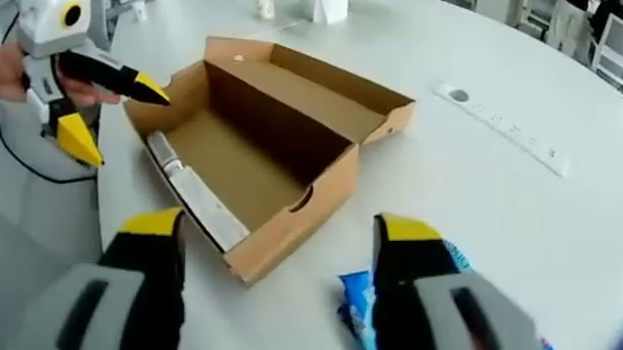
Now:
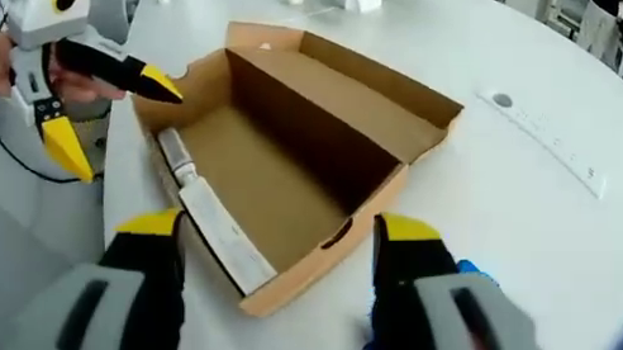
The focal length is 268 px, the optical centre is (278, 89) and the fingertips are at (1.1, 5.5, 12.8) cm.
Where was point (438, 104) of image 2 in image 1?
[389, 99]
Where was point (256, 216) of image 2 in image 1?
[236, 194]
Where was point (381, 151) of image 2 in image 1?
[337, 136]
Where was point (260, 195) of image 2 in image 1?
[237, 182]
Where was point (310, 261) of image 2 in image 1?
[280, 223]
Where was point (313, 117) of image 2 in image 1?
[280, 114]
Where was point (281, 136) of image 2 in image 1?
[254, 133]
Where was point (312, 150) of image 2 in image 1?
[280, 141]
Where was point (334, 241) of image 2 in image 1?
[300, 206]
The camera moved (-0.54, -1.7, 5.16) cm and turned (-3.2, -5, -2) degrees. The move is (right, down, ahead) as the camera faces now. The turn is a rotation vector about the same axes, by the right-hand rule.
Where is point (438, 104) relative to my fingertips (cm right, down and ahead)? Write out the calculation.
Match in image 1: (389, 99)
Lens distortion: too large to triangulate
Depth by eye ≈ 29.1 cm
Right of the camera ≈ 20.0 cm
Down from the camera ≈ 1.9 cm
Offset = (right, down, depth) − fingertips = (20.0, 1.9, 29.1) − (1.1, 5.5, 12.8) = (18.9, -3.6, 16.3) cm
Would closing now pinch that exact spot? no
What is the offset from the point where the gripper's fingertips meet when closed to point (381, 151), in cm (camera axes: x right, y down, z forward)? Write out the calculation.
Match in image 1: (337, 136)
Lens distortion: too large to triangulate
Depth by eye ≈ 19.9 cm
Right of the camera ≈ 8.3 cm
Down from the camera ≈ 4.9 cm
Offset = (right, down, depth) − fingertips = (8.3, 4.9, 19.9) − (1.1, 5.5, 12.8) = (7.2, -0.6, 7.1) cm
Would closing now pinch that exact spot? no
